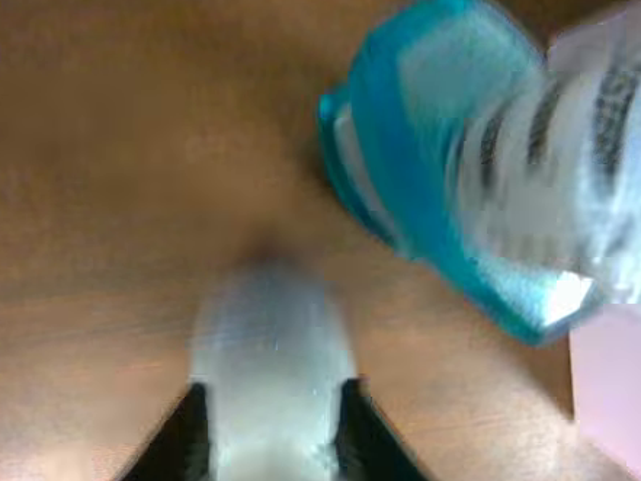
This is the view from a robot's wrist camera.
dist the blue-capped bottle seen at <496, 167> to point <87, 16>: 20.6 centimeters
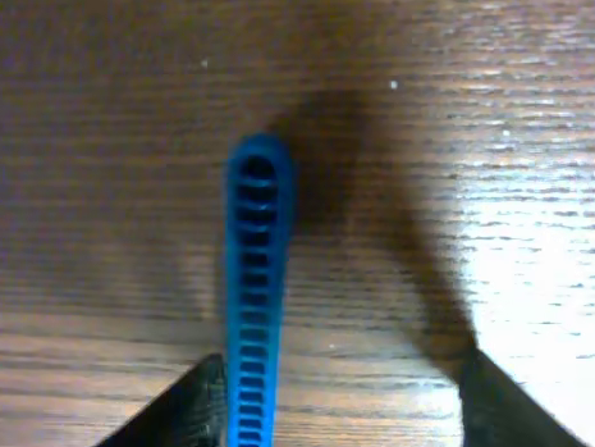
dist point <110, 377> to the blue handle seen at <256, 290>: 5.3 centimeters
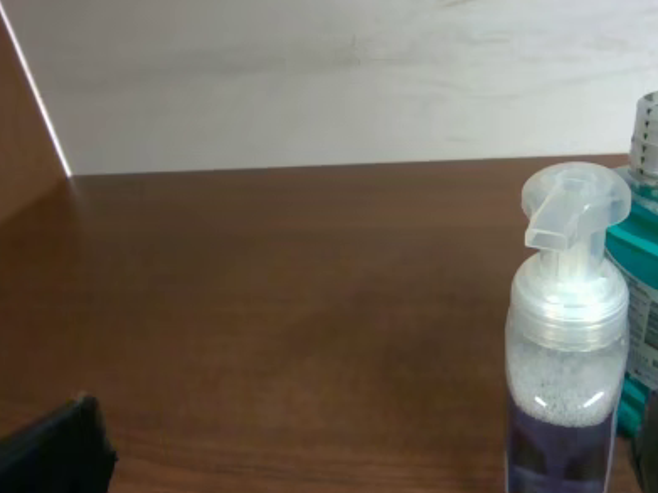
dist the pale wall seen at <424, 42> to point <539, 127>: 15.5 centimeters
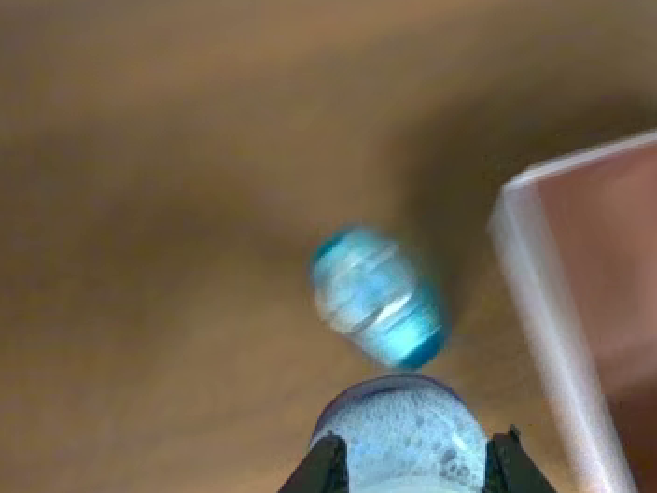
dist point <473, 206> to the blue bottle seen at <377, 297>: 16.5 centimeters
